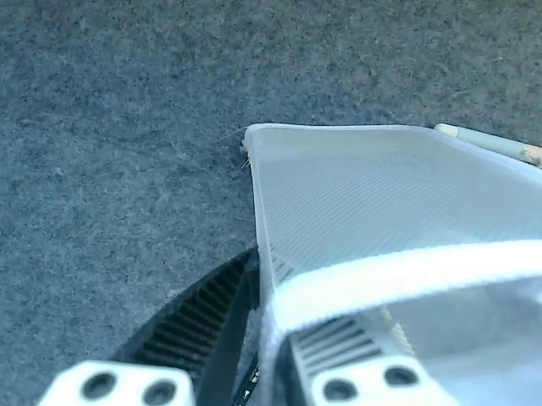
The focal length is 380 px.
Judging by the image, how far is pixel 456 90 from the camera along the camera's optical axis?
288 millimetres

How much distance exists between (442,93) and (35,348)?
13.63 inches

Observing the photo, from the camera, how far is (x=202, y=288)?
4.47 inches

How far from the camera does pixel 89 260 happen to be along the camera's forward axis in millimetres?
272

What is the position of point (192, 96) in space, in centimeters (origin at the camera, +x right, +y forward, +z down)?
(-5.7, 28.1, -7.8)

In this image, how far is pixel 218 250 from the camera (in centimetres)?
27.3

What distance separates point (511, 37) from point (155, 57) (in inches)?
10.63

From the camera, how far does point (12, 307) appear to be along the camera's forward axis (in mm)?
270

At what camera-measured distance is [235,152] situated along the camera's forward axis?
10.95 inches

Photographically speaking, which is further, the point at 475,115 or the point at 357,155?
the point at 475,115

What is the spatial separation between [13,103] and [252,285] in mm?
259

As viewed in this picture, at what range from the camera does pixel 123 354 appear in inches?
3.33

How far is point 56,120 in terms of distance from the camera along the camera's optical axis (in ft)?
0.917

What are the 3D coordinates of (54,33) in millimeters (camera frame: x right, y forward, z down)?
(-160, 284, -125)

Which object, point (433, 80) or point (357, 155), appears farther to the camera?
point (433, 80)

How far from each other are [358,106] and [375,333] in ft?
0.730

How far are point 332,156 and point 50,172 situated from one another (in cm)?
20.0

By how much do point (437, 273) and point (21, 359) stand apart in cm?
29.2

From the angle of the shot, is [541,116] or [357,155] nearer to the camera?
[357,155]

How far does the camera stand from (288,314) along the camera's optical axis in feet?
0.299

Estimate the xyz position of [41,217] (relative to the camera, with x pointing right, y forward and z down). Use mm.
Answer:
(-163, 274, 11)
